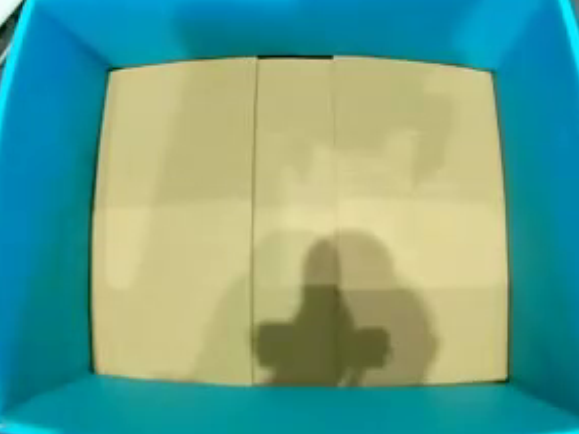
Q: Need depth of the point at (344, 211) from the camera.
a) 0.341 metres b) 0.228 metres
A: a
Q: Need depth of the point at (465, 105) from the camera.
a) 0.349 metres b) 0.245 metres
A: a
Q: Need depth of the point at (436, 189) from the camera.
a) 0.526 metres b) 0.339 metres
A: b
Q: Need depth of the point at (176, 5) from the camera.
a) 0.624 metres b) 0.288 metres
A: b
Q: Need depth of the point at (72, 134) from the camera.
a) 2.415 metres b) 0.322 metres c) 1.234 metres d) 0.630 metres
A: b
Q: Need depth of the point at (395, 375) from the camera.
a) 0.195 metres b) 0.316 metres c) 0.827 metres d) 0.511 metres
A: b
